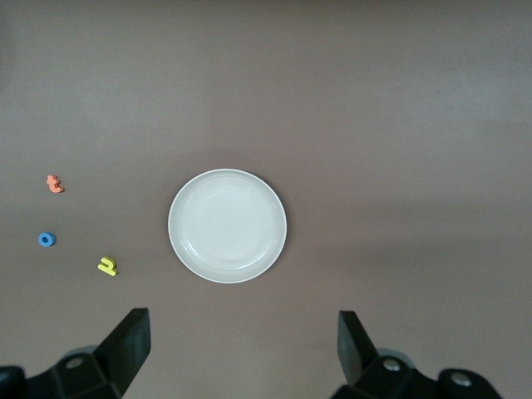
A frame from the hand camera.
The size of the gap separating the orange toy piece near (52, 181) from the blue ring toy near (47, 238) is 3 in.
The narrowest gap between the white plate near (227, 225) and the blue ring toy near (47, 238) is 8 in.
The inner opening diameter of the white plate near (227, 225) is 7 in.
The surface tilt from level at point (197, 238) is 4°.
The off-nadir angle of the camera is 10°.
